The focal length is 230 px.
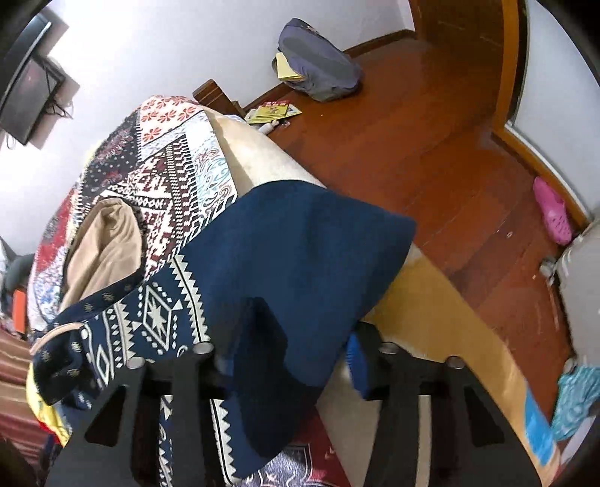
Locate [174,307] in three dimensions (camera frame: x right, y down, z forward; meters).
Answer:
(-0.076, 0.038, 0.130)

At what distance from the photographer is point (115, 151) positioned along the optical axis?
1.037ft

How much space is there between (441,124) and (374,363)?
957 mm

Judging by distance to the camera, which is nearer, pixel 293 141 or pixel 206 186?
pixel 206 186

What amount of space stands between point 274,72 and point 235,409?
1304mm

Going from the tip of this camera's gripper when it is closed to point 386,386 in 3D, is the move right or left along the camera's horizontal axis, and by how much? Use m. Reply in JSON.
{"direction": "right", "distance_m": 0.029}

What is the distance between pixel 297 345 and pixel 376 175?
2.323ft

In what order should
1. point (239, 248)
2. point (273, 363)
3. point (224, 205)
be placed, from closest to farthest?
point (273, 363) < point (239, 248) < point (224, 205)

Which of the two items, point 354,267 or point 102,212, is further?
point 102,212

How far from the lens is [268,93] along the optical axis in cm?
102.1

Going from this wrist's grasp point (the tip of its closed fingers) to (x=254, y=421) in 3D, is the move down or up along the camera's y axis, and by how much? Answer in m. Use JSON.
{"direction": "down", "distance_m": 0.044}

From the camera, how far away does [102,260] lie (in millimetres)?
228

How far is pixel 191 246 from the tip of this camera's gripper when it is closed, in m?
0.080

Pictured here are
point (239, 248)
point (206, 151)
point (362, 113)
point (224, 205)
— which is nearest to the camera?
point (239, 248)

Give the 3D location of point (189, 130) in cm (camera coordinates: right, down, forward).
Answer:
(-16.3, -18.4, 30.1)

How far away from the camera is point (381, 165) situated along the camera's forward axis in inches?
27.42

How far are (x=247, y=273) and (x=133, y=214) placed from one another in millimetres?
239

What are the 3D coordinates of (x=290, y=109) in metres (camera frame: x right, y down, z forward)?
(-0.015, -0.657, 0.957)

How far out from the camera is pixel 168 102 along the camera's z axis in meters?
0.364

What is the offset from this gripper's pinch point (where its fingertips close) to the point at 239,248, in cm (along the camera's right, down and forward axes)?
(-3.2, -3.6, 0.1)

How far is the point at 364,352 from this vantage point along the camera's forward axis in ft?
0.246

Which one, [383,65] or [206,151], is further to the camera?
[383,65]

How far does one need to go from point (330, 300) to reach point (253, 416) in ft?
0.218

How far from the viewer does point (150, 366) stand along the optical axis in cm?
6.5

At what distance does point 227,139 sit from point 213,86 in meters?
0.332

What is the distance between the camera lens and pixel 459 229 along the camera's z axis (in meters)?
0.535

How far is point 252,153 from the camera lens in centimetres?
24.0
